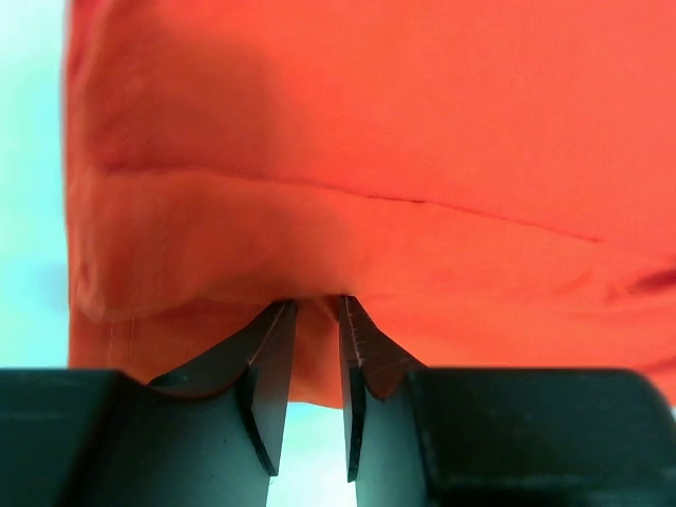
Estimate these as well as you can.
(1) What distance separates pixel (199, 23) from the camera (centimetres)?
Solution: 10.4 centimeters
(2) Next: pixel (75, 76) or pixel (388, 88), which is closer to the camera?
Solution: pixel (75, 76)
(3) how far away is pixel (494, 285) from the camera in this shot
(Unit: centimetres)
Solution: 15.8 centimeters
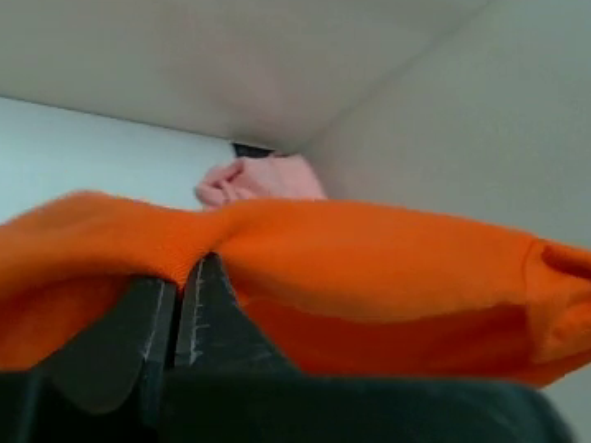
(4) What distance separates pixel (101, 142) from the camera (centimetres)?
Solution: 83.8 centimeters
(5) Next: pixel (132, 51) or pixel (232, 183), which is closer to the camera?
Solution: pixel (132, 51)
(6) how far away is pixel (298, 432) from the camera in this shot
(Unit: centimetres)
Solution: 3.3 centimeters
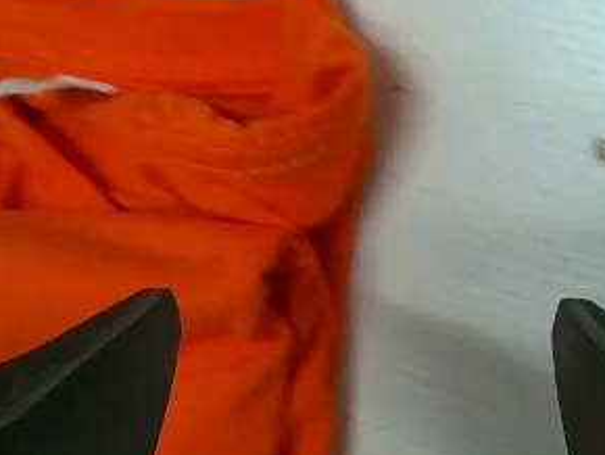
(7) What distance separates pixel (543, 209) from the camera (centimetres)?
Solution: 19.0 centimeters
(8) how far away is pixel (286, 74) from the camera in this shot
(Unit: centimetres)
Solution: 21.8 centimeters
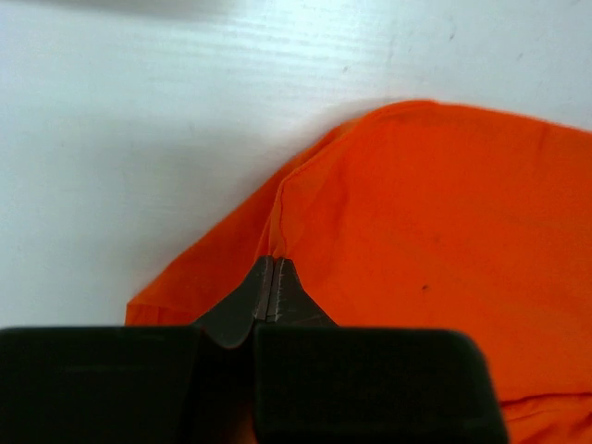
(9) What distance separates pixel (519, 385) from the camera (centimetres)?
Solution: 28.2 centimeters
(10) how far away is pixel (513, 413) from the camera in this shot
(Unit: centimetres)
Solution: 28.8 centimeters
